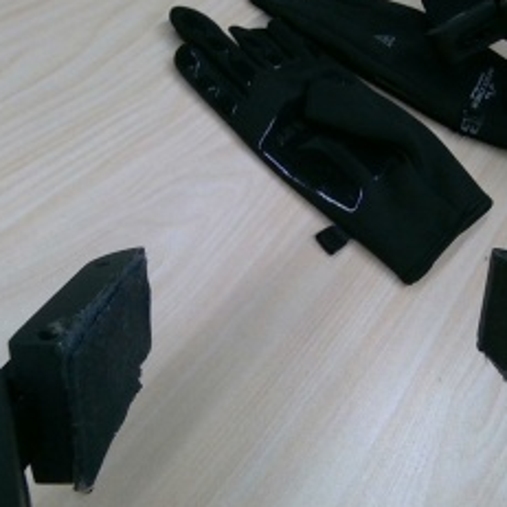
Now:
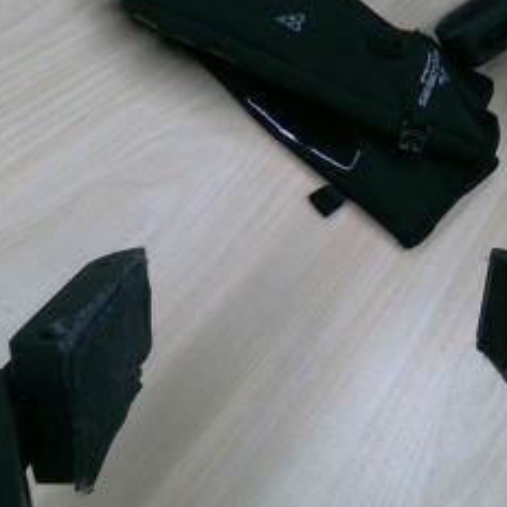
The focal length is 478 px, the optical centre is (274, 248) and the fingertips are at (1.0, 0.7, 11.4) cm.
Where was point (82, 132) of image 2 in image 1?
[107, 175]
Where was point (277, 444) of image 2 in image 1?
[284, 468]
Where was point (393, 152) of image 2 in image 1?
[395, 193]
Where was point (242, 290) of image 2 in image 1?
[252, 324]
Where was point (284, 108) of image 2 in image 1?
[292, 153]
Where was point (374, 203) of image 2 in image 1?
[375, 242]
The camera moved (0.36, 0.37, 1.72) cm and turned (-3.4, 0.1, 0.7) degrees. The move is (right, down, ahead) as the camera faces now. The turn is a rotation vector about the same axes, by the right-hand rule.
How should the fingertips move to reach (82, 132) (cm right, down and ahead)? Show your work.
Same point in image 1: (107, 175)
Lens distortion: small
With the camera's turn undone = (107, 175) rotated by (3.4, -0.1, -0.7) degrees = (103, 148)
Parallax in x = 103 - 82 = 21 px
Pixels from centre = 103 - 274 = -171 px
Depth = (focal length * move right - pixels from centre * move ahead) / parallax = (478 * 0.36 - (-171) * 1.72) / 21 = (172.08 - (-294.12)) / 21 = 466.2 / 21 = 22.2 cm
Right of the camera = (x - centre x) * depth / focal length = (82 - 274) * 22.2 / 478 = -8.9 cm
Down from the camera = (y - centre y) * depth / focal length = (132 - 248) * 22.2 / 478 = -5.4 cm
Offset = (right, down, depth) - fingertips = (-8.9, -5.4, 22.2) - (1.0, 0.7, 11.4) = (-9.9, -6.1, 10.8) cm
If I closed now, would that point be between the fingertips? no
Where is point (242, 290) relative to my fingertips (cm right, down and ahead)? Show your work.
Same point in image 1: (252, 324)
Lens distortion: small
With the camera's turn undone = (252, 324) rotated by (3.4, -0.1, -0.7) degrees = (252, 295)
Parallax in x = 252 - 242 = 10 px
Pixels from centre = 252 - 274 = -22 px
Depth = (focal length * move right - pixels from centre * move ahead) / parallax = (478 * 0.36 - (-22) * 1.72) / 10 = (172.08 - (-37.84)) / 10 = 209.92 / 10 = 21.0 cm
Right of the camera = (x - centre x) * depth / focal length = (242 - 274) * 21.0 / 478 = -1.4 cm
Down from the camera = (y - centre y) * depth / focal length = (290 - 248) * 21.0 / 478 = 1.8 cm
Offset = (right, down, depth) - fingertips = (-1.4, 1.8, 21.0) - (1.0, 0.7, 11.4) = (-2.4, 1.1, 9.6) cm
If I closed now, would that point be between the fingertips? no
